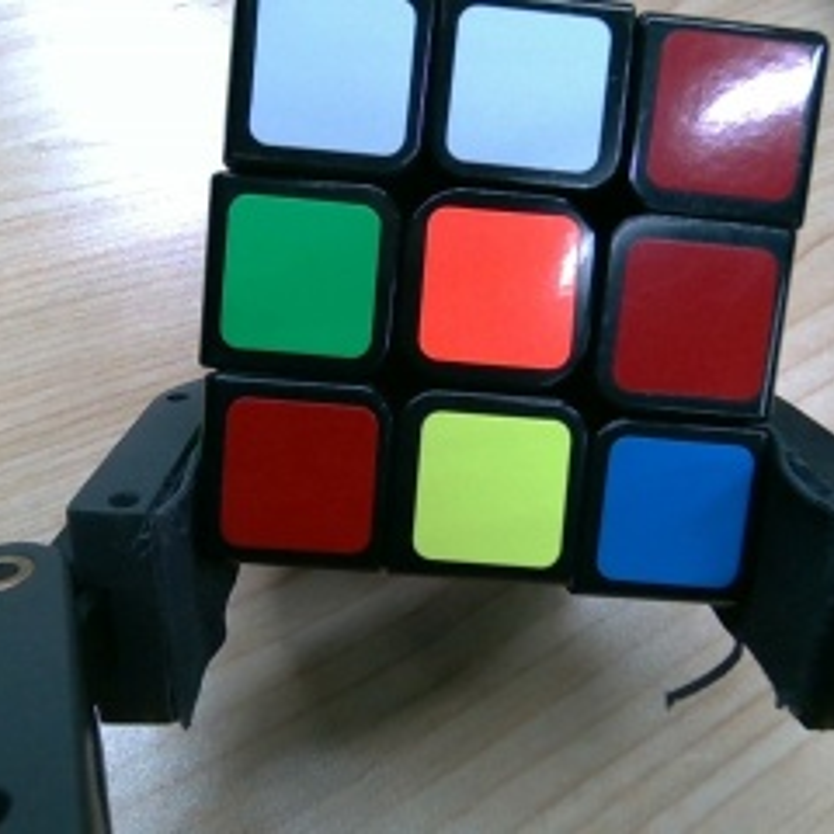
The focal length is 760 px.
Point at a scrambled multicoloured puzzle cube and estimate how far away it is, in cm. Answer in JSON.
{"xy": [512, 185], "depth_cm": 7.4}
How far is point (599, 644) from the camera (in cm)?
11.6
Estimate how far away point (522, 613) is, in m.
0.118
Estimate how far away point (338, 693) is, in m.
0.110
